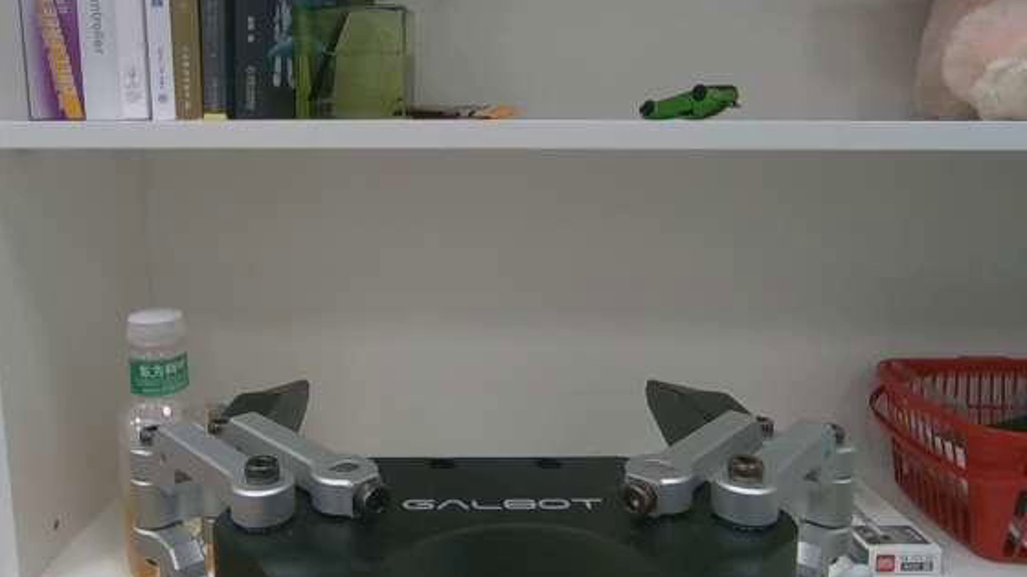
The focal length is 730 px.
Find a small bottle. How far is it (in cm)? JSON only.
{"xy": [355, 45], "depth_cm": 57.4}
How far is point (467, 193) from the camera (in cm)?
71.6
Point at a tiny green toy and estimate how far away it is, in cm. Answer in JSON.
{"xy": [706, 100], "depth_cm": 57.6}
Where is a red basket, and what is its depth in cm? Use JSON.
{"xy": [959, 465], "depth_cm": 57.5}
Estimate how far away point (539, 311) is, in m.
0.729
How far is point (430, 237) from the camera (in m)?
0.724
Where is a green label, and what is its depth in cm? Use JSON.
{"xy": [151, 375], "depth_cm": 52.8}
